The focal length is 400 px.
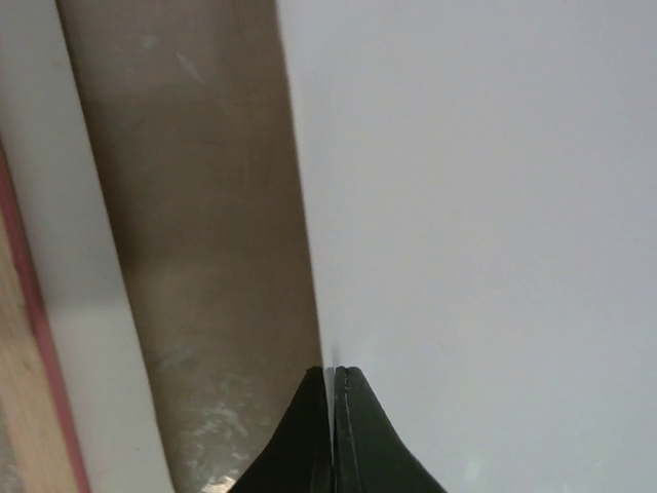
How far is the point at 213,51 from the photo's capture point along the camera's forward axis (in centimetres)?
14.6

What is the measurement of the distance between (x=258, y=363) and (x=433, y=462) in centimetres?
9.0

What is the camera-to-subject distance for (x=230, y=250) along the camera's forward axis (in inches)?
5.98

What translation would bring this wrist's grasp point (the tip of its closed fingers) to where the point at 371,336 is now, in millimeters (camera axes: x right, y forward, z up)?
(15, 66, -2)

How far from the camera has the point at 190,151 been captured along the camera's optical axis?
0.15m

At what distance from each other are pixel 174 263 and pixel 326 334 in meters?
0.06

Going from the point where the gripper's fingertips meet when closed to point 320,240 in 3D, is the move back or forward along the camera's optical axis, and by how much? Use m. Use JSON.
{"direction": "forward", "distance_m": 0.060}

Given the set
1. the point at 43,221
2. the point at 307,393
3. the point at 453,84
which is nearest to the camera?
the point at 307,393

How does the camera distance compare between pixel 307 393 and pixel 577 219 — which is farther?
pixel 577 219

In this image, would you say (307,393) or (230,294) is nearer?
(307,393)

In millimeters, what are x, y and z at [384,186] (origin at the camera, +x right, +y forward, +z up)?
(22, 159, 24)

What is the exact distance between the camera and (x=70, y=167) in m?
0.14

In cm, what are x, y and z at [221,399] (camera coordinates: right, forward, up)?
(-4.2, 15.4, -5.8)

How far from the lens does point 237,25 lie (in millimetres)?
148

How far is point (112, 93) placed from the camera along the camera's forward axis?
0.458 feet

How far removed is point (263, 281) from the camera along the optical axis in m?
0.15

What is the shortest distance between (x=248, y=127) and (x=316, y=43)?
0.04 metres

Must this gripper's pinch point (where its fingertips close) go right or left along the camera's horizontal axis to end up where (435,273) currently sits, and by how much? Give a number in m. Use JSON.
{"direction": "right", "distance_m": 0.042}

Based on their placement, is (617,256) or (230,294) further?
(617,256)

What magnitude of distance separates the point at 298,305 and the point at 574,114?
147mm

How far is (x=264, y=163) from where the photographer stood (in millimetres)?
153

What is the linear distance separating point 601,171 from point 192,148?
0.581ft

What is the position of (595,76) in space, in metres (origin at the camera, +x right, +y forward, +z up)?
(0.119, 0.177, 0.076)

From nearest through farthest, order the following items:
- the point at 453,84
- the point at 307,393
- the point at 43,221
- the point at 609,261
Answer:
the point at 307,393
the point at 43,221
the point at 453,84
the point at 609,261

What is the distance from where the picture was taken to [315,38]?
0.15m

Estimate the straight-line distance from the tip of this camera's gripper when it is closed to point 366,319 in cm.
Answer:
6.7

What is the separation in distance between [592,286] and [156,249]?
0.619ft
